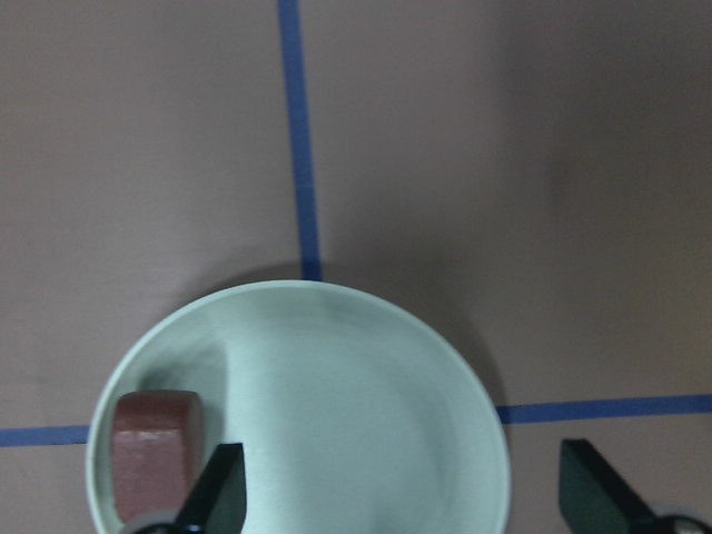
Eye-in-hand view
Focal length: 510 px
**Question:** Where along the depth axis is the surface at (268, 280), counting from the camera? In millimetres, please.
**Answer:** 257 millimeters

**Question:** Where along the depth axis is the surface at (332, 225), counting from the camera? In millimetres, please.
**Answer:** 254 millimeters

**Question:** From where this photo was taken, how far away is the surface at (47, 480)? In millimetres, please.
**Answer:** 272 millimeters

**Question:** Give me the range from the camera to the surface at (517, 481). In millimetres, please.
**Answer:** 271 millimeters

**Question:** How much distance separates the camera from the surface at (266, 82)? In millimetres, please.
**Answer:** 245 millimeters

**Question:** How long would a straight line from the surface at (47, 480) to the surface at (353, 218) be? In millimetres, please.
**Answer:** 213 millimeters

